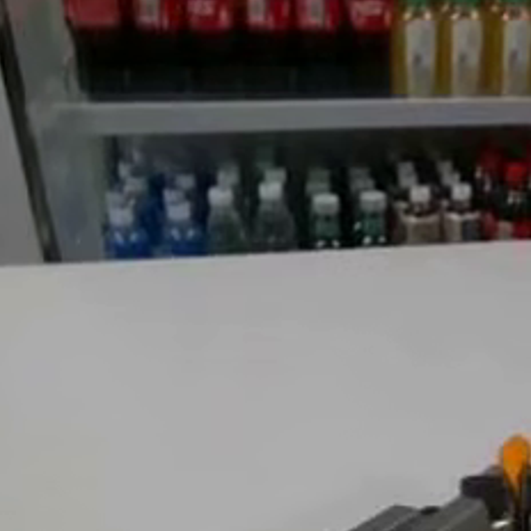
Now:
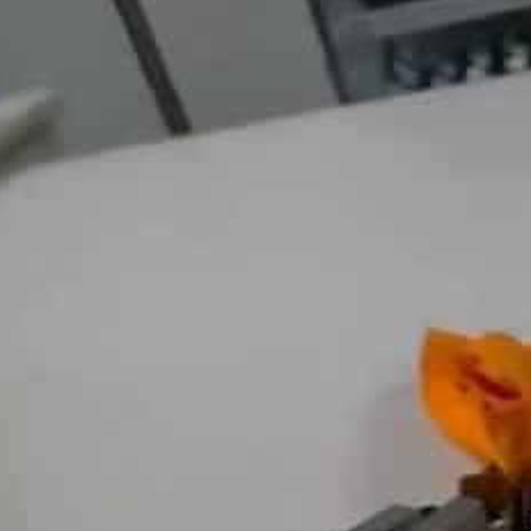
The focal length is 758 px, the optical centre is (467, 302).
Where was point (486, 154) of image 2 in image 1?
[253, 397]
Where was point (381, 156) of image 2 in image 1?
[68, 375]
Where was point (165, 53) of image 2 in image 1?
out of view
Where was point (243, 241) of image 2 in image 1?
out of view
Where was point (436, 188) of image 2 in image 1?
[162, 466]
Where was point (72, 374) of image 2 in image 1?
out of view
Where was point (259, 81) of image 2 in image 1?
out of view
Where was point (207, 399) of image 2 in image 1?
out of view
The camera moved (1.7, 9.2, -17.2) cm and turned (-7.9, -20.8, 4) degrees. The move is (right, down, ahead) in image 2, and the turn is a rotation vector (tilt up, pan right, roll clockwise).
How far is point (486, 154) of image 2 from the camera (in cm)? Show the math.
Same point in image 1: (253, 397)
Lens distortion: small
With the camera's turn undone = (253, 397) rotated by (7.9, 20.8, -4) degrees = (538, 294)
Parallax in y = 294 − 154 = 140 px
Pixels from centre = 294 − 302 = -8 px
Depth = (focal length × move down − pixels from centre × move ahead) ÷ parallax = (758 × 9.2 − (-8) × (-17.2)) ÷ 140 = (6973.6 − 137.6) ÷ 140 = 6836 ÷ 140 = 48.8 cm
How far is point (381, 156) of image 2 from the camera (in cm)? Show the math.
Same point in image 1: (68, 375)
Lens distortion: small
With the camera's turn undone = (68, 375) rotated by (7.9, 20.8, -4) degrees = (377, 283)
Parallax in y = 283 − 156 = 127 px
Pixels from centre = 283 − 302 = -19 px
Depth = (focal length × move down − pixels from centre × move ahead) ÷ parallax = (758 × 9.2 − (-19) × (-17.2)) ÷ 127 = (6973.6 − 326.8) ÷ 127 = 6646.8 ÷ 127 = 52.3 cm
